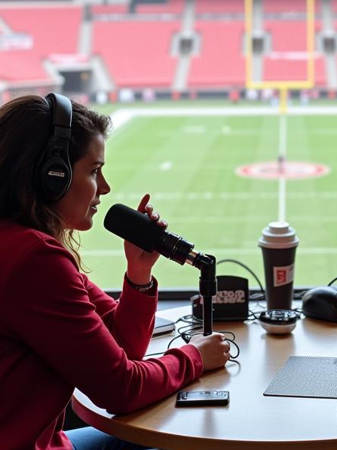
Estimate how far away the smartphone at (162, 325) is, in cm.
200.8
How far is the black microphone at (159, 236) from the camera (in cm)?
167.9
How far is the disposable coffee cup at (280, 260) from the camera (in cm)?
206.4
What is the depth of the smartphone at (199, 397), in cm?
153.7
